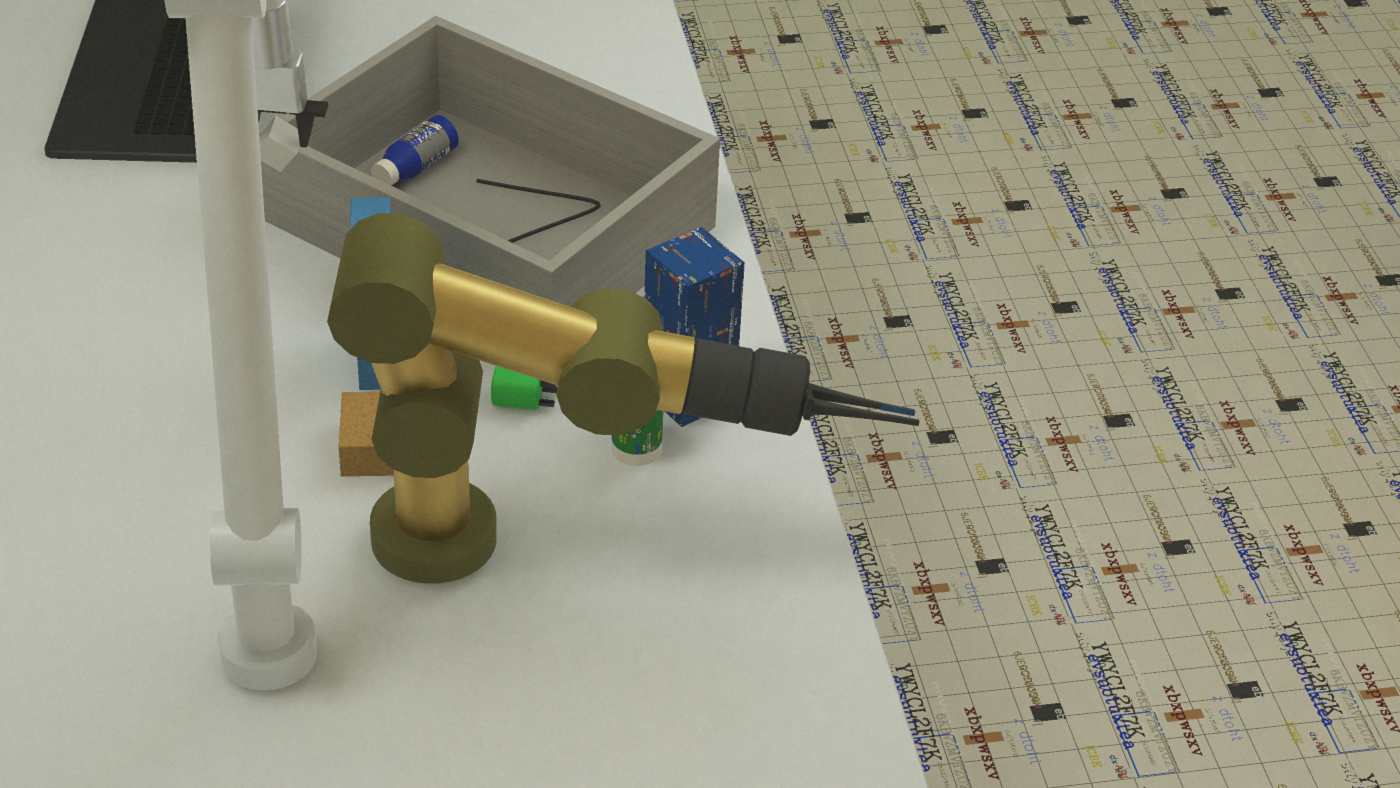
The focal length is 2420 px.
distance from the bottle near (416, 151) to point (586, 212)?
0.7 feet
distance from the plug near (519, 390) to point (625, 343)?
1.1 feet
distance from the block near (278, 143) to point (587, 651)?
1.9 feet
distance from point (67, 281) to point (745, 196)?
5.4 feet
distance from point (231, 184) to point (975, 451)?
6.1 feet
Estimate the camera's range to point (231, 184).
6.3 feet
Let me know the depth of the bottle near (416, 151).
8.9 feet
